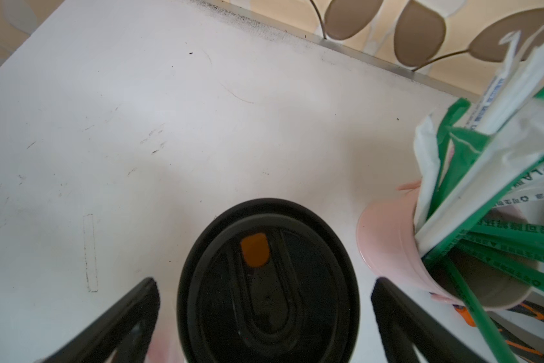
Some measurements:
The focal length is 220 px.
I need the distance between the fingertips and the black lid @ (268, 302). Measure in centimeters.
0.7

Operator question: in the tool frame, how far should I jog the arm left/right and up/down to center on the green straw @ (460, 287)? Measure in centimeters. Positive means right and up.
[14.1, -5.5]

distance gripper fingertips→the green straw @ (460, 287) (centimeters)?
15.8

